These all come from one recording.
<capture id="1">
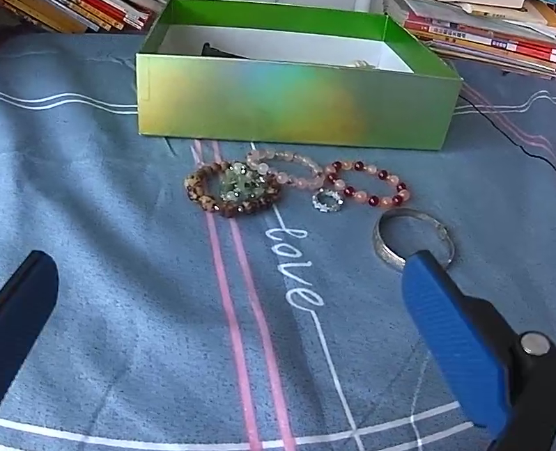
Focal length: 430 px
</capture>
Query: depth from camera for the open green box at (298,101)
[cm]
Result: 33.0 centimeters
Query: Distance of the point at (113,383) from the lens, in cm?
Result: 18.2 centimeters
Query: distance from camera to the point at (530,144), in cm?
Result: 41.1 centimeters
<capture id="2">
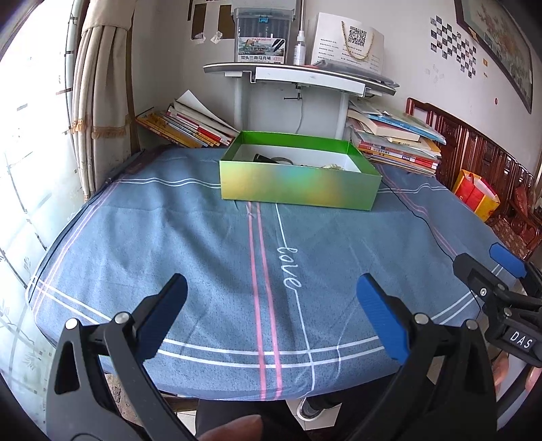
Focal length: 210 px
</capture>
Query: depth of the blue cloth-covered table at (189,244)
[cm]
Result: 26.7 centimeters
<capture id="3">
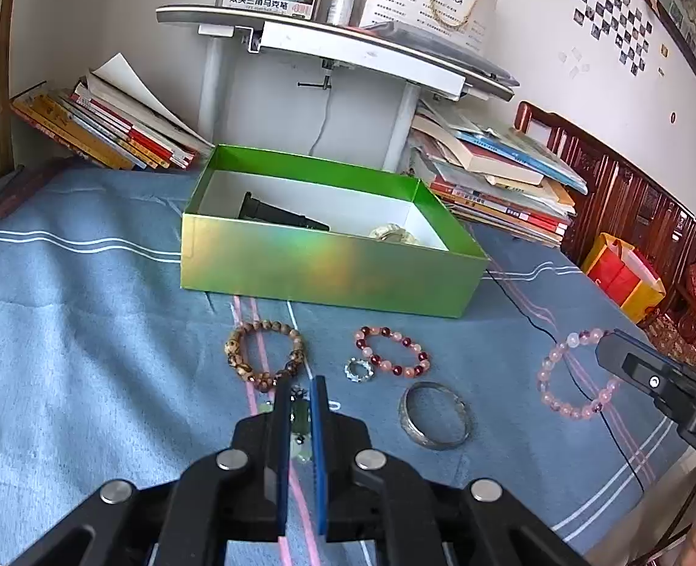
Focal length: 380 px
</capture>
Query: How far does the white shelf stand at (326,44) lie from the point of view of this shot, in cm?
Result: 33.6 centimeters
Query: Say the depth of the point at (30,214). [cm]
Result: 31.4 centimeters
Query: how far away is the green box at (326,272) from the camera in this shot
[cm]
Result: 31.3 centimeters
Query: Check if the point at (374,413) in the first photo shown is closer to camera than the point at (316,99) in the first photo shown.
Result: yes
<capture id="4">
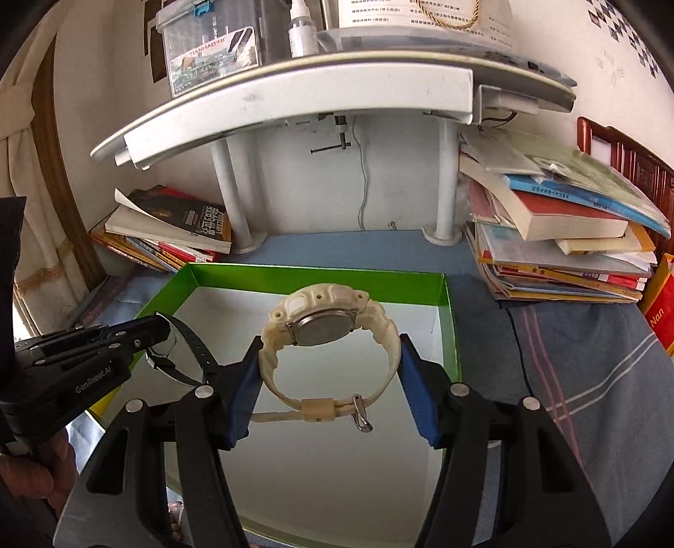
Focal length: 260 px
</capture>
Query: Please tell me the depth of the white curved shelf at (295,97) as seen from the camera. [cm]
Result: 11.8 centimeters
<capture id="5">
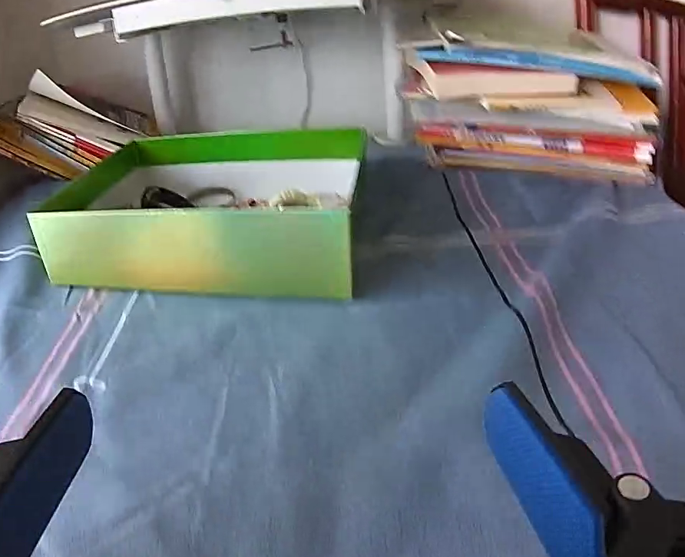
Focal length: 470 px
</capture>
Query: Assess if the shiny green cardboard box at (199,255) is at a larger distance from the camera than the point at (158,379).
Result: yes
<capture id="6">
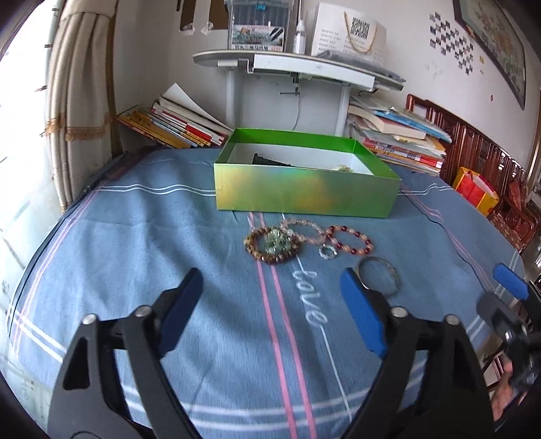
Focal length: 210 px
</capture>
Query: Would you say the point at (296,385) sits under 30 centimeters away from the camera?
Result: yes
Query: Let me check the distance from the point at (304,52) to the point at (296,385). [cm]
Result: 62.4 centimeters
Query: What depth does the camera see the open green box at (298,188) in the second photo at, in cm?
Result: 33.9 centimeters
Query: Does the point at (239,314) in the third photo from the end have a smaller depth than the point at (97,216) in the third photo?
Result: yes
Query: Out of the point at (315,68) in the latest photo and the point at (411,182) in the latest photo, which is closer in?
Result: the point at (315,68) in the latest photo
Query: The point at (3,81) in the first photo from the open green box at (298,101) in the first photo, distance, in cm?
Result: 32.2 centimeters
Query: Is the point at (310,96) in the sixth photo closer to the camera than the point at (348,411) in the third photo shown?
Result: no
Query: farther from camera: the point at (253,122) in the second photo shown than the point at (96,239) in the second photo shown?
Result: yes
